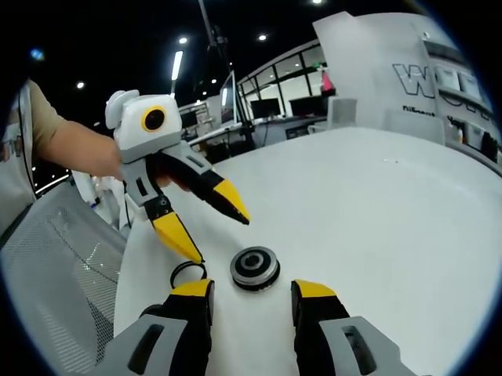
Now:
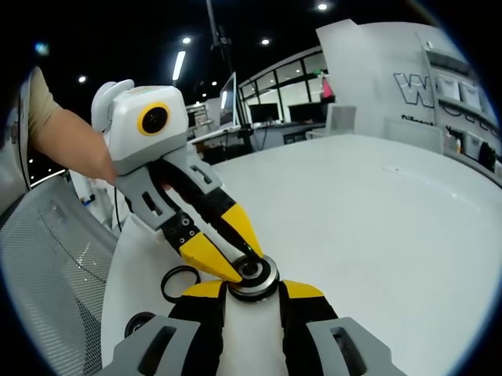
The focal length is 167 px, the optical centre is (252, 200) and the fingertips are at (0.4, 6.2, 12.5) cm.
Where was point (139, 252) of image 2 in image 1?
[149, 250]
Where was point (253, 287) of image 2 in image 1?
[255, 277]
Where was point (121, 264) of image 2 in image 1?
[131, 262]
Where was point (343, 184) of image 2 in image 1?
[344, 179]
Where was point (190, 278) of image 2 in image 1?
[197, 272]
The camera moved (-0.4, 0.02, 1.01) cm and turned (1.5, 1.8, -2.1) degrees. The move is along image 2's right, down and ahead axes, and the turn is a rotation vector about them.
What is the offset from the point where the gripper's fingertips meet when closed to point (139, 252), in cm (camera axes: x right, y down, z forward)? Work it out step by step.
In image 1: (149, 250)
Lens distortion: too large to triangulate
Depth by eye ~ 18.3 cm
Right of the camera ~ -15.6 cm
Down from the camera ~ 7.2 cm
From the fingertips = (right, down, depth) - fingertips = (-15.6, 7.2, 18.3) - (0.4, 6.2, 12.5) = (-16.0, 1.0, 5.8) cm
Would closing now pinch that exact spot? no
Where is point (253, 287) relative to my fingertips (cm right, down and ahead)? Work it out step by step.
In image 1: (255, 277)
Lens distortion: small
Without the rotation = (255, 277) rotated by (-1.5, -1.8, 2.1) degrees = (247, 282)
Shift in x = 247 - 253 = -6 px, too small to triangulate
Depth by eye ~ 10.7 cm
Right of the camera ~ 0.1 cm
Down from the camera ~ 6.2 cm
From the fingertips = (right, down, depth) - fingertips = (0.1, 6.2, 10.7) - (0.4, 6.2, 12.5) = (-0.3, 0.0, -1.8) cm
Would closing now pinch that exact spot? yes
